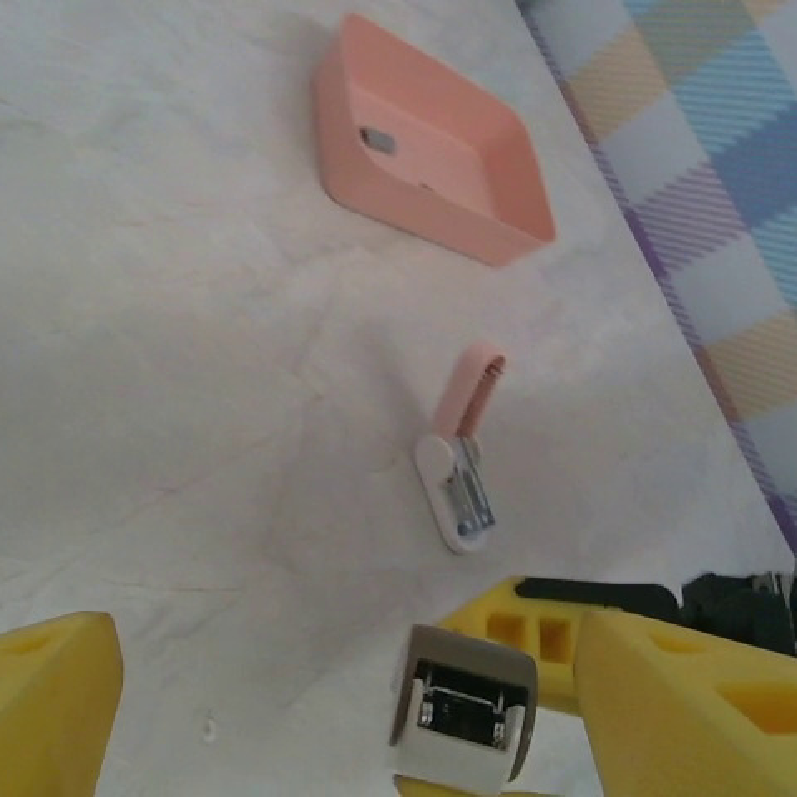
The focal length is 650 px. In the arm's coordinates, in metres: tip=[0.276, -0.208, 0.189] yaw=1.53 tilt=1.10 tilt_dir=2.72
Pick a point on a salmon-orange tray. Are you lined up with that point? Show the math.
Salmon-orange tray: pixel (419, 224)
Going straight down, the gripper lands at: (39, 720)
Gap right in the image ~ 0.166 m
Gap up in the image ~ 0.293 m
Image right, in the arm's axes = (cos(yaw), sin(yaw)) = (cos(1.53), sin(1.53)) = (0.041, 0.999)
Image up, in the arm's axes = (-sin(yaw), cos(yaw)) = (-0.999, 0.041)
Move = gap right * image right + gap up * image up = 0.166 * (0.041, 0.999) + 0.293 * (-0.999, 0.041) = (-0.286, 0.178) m
Goal = tip + move = (0.276, -0.208) + (-0.286, 0.178) = (-0.010, -0.030) m
Length of the move = sqrt((-0.286)**2 + 0.178**2) = 0.337 m
Lined up (within 0.02 m)? 0.337 >= 0.02, so no
